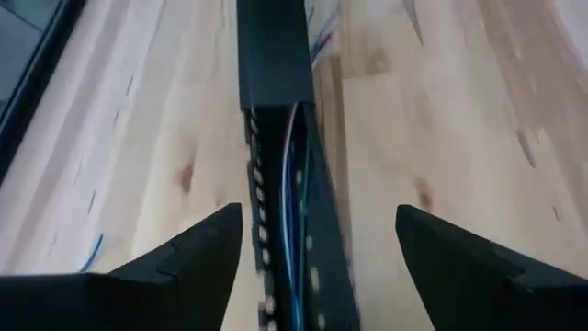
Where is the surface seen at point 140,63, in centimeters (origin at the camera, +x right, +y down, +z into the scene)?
(-18.3, -12.2, 34.5)

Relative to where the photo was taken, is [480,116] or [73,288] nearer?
[73,288]

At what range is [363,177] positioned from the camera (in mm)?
224

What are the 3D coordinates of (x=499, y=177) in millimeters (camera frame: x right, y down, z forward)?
(138, 7, 201)

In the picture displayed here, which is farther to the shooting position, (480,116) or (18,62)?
(18,62)

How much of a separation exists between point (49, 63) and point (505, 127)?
503 mm

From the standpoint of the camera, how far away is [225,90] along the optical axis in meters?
0.29

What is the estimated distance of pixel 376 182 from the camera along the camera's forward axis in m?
0.22

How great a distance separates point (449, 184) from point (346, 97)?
109mm

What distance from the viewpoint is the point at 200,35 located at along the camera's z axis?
33.9 cm

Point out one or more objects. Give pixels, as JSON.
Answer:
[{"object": "cables", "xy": [289, 187]}]

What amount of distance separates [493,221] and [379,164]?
8.2 cm

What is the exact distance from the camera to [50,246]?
268 millimetres

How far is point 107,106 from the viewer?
12.94 inches

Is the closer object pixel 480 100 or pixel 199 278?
pixel 199 278

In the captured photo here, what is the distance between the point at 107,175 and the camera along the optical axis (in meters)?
0.29

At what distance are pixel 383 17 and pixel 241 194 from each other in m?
0.21

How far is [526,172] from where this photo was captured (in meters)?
0.20
